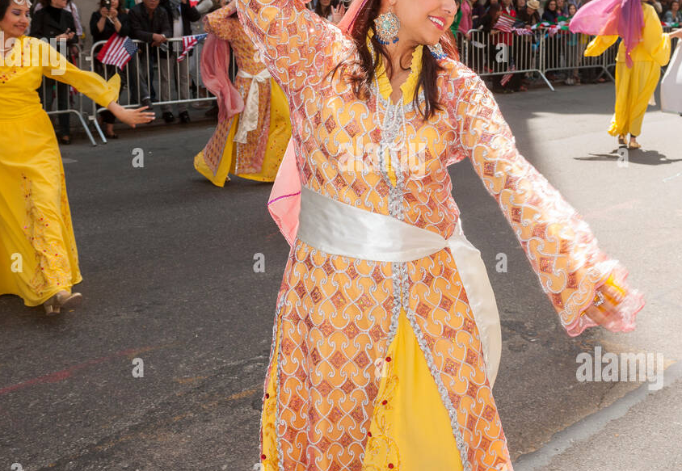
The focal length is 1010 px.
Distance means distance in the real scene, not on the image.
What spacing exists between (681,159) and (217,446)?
311 inches

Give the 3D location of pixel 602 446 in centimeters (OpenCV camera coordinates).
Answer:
(102, 82, 395)

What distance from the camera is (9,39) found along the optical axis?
580 cm

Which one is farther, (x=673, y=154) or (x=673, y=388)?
(x=673, y=154)

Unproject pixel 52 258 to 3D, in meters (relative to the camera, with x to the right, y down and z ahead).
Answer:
(-1.56, 0.13, 5.56)

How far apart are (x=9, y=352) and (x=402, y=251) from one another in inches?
122

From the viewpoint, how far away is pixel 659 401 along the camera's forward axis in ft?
14.4

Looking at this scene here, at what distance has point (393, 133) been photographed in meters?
2.56

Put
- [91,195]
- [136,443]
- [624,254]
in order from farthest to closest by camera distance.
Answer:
[91,195], [624,254], [136,443]

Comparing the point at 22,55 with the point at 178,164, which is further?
the point at 178,164

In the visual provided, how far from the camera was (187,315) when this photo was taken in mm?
5614

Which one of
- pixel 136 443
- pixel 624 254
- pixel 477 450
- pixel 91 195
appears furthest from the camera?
pixel 91 195

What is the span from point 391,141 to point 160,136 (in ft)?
33.2

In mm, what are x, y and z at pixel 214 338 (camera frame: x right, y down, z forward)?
(-644, 523, 5230)

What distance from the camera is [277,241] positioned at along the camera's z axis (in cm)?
728

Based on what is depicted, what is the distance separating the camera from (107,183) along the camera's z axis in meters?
9.43

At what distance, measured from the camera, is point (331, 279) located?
8.63 feet

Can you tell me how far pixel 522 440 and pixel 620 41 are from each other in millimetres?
8387

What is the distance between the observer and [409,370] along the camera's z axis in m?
2.58

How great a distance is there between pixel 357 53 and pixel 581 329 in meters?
0.93

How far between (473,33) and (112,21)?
665 centimetres

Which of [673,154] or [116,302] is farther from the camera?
[673,154]

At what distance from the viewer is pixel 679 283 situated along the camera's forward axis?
20.1ft
